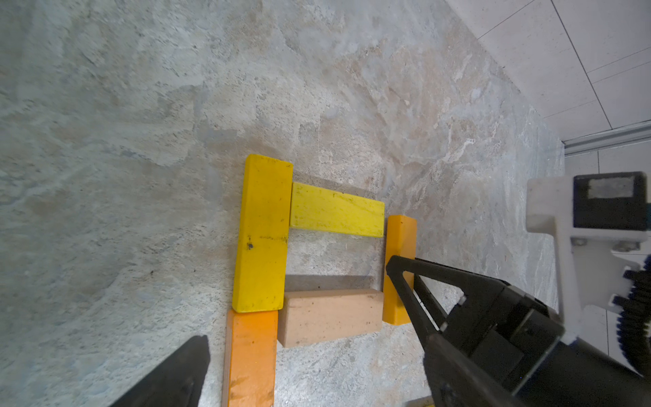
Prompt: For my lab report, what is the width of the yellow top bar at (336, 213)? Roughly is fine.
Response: About 28 millimetres

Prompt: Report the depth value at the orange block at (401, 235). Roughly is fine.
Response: About 203 millimetres

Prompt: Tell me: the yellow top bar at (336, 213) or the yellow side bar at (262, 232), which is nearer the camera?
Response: The yellow side bar

